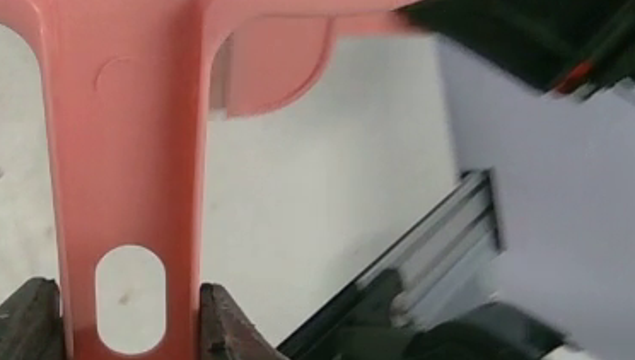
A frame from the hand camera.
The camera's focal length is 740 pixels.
Figure out whether pixel x=548, y=275 or pixel x=326, y=120 is nearer the camera.
pixel x=326, y=120
Say which is nearer to the lens: pixel x=461, y=82 or pixel x=372, y=104.
pixel x=372, y=104
Range to pixel x=424, y=207? A rough figure will do.
711 mm
Kindly provide the distance between pixel x=565, y=261 and pixel x=372, y=104. A rough figure will do.
302 mm
I'd like to know which is nearer the camera: pixel x=371, y=86 or pixel x=565, y=261.
pixel x=371, y=86
